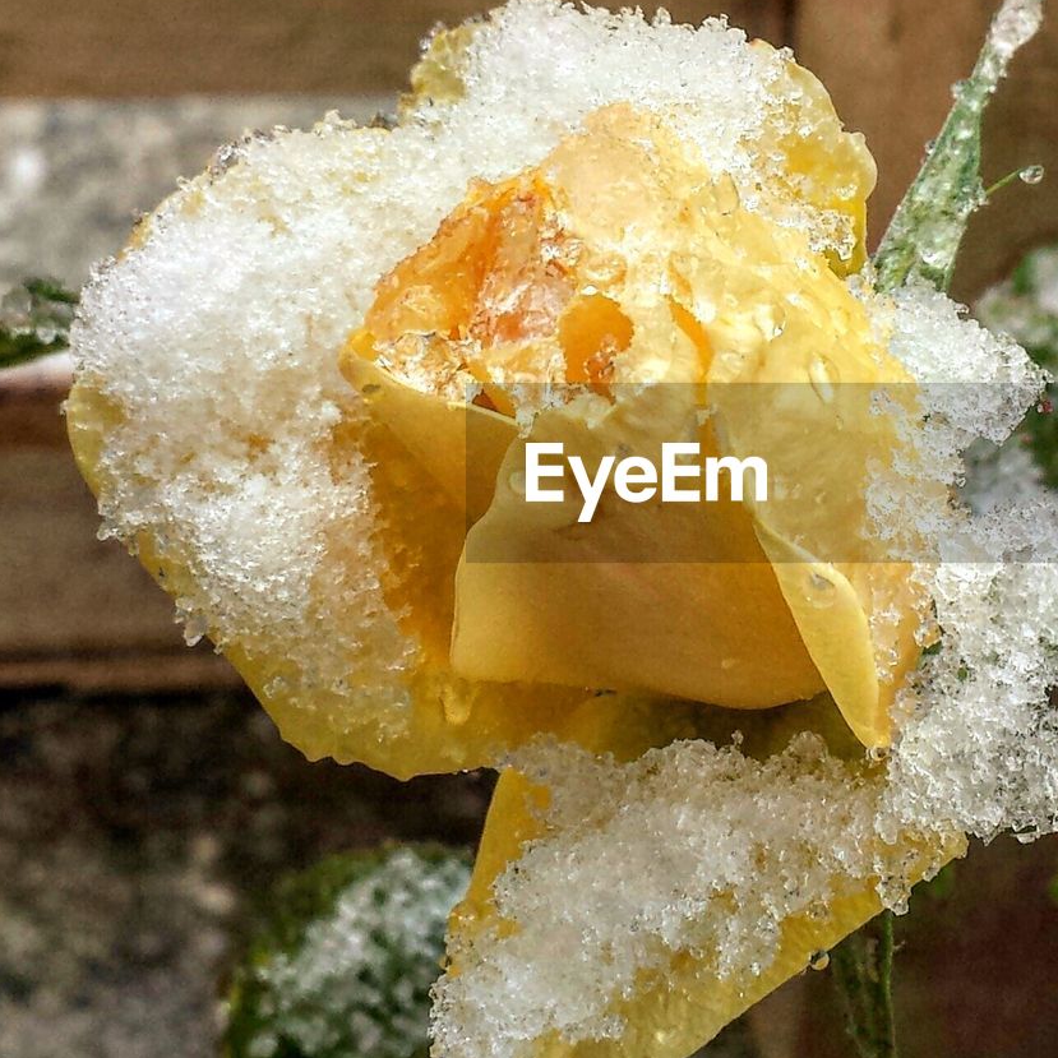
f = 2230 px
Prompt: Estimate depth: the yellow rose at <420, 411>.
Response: 5.0 in

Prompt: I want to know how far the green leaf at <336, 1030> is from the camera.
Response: 8.3 in

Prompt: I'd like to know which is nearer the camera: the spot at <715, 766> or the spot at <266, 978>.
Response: the spot at <715, 766>

